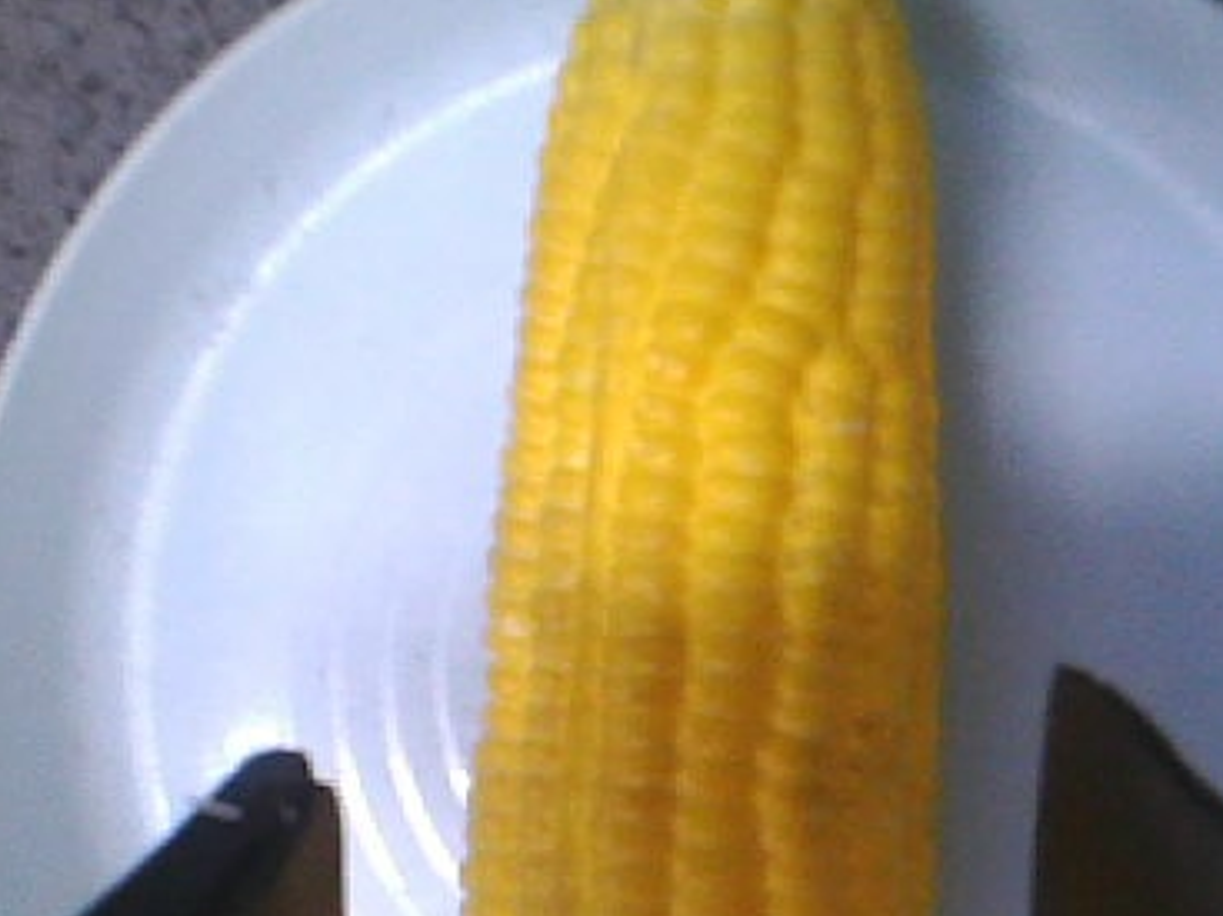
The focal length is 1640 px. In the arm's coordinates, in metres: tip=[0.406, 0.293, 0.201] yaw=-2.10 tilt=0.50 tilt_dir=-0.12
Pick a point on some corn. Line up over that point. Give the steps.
Corn: at (701, 807)
Going straight down, the gripper lands at: (785, 793)
Gap right in the image: about -0.008 m
Gap up in the image: about -0.001 m
Image right, in the arm's axes = (cos(yaw), sin(yaw)) = (cos(-2.10), sin(-2.10)) = (-0.505, -0.863)
Image up, in the arm's axes = (-sin(yaw), cos(yaw)) = (0.863, -0.505)
Move = gap right * image right + gap up * image up = -0.008 * (-0.505, -0.863) + (-0.001) * (0.863, -0.505) = (0.003, 0.007) m
Goal = tip + move = (0.406, 0.293) + (0.003, 0.007) = (0.409, 0.300) m
Distance to move = sqrt(0.003^2 + 0.007^2) = 0.008 m
Lined up before the move (within 0.02 m)? 0.008 < 0.02, so yes
